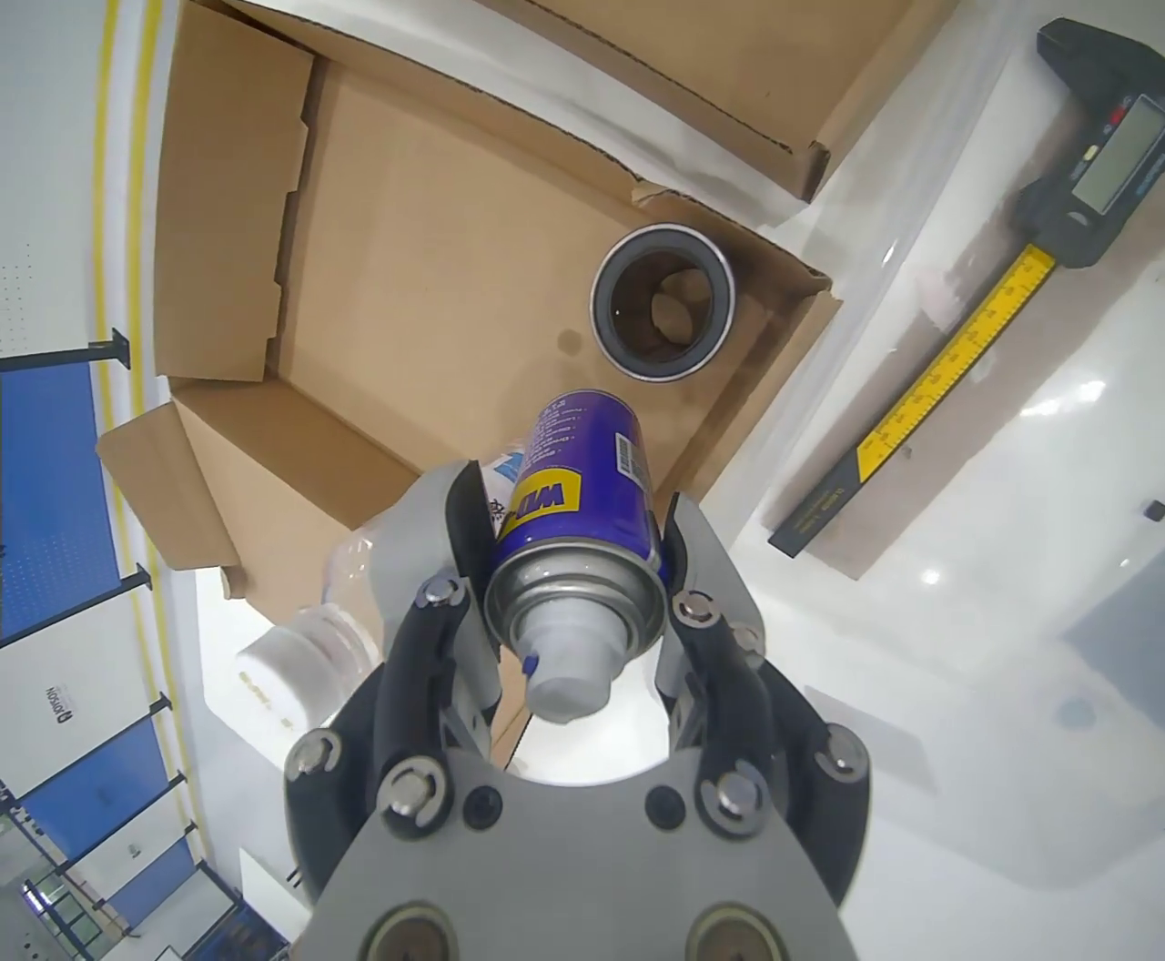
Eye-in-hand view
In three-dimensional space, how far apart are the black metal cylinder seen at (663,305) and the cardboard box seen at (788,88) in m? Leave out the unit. 0.096
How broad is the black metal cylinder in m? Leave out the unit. 0.049
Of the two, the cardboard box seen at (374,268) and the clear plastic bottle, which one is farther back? cardboard box
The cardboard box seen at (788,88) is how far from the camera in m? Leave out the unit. 0.164
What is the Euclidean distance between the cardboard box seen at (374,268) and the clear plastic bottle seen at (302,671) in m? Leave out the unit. 0.241
